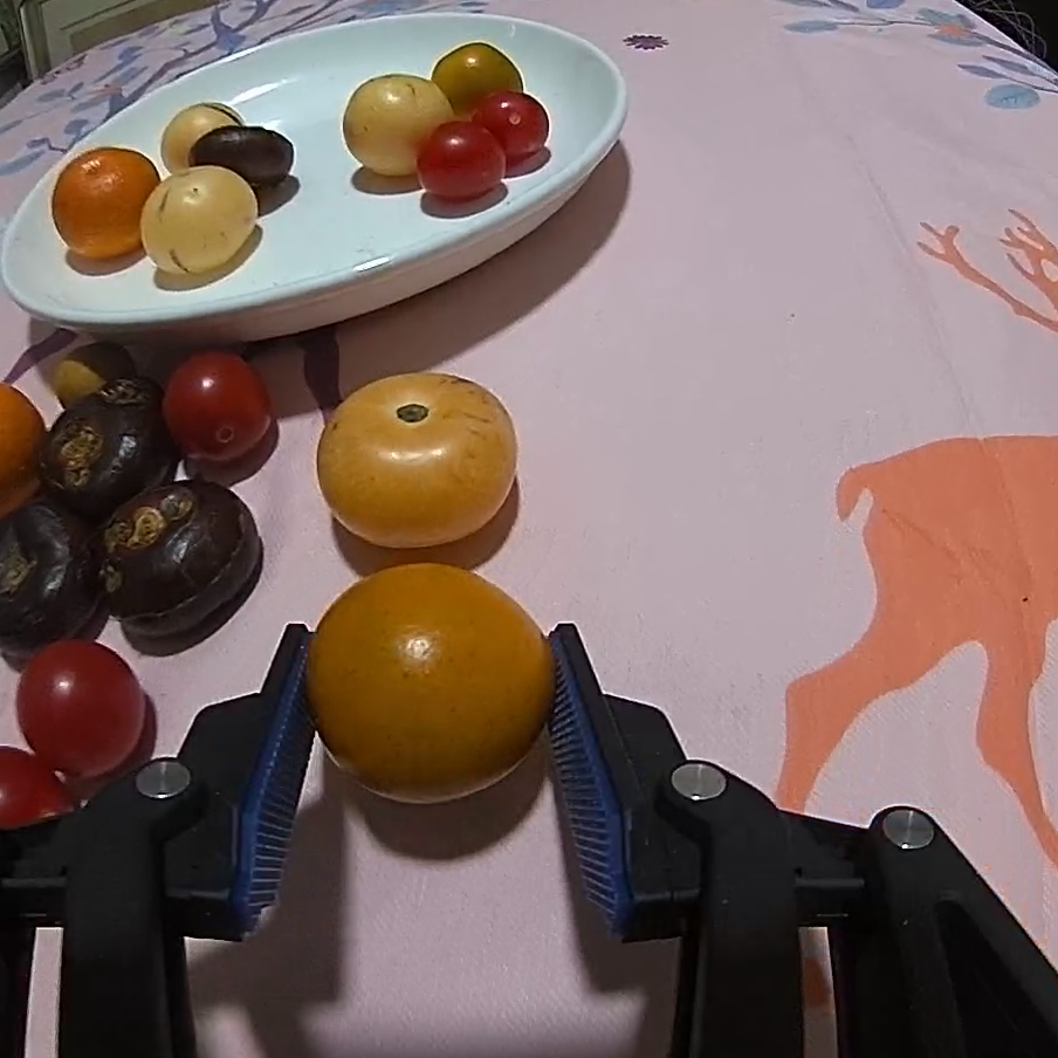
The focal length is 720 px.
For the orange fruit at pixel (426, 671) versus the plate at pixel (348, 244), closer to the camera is the orange fruit.
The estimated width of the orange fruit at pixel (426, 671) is 3.7 centimeters.
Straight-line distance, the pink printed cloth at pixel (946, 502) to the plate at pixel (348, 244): 20.0 centimeters.
